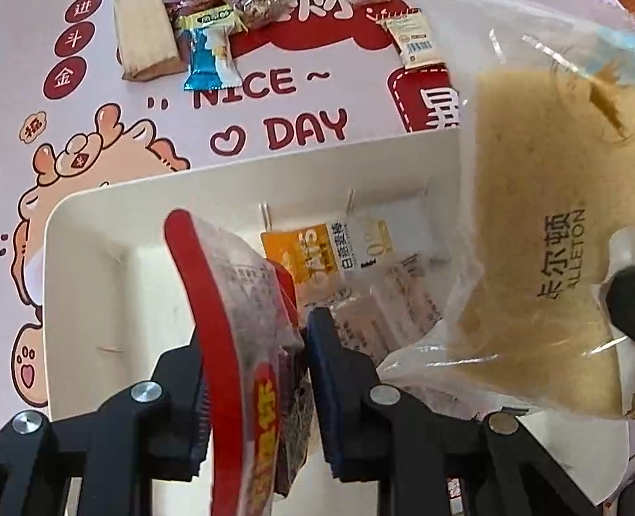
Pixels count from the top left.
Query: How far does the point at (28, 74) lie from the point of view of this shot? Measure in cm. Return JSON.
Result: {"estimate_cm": 32.5}
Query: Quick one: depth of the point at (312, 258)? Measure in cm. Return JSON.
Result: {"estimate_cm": 25.0}
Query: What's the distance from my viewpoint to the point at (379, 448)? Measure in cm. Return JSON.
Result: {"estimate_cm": 7.0}
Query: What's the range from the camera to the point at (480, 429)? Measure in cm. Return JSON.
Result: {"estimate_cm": 7.2}
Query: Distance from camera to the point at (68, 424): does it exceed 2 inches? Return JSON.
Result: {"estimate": true}
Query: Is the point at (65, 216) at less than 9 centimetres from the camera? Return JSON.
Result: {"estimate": false}
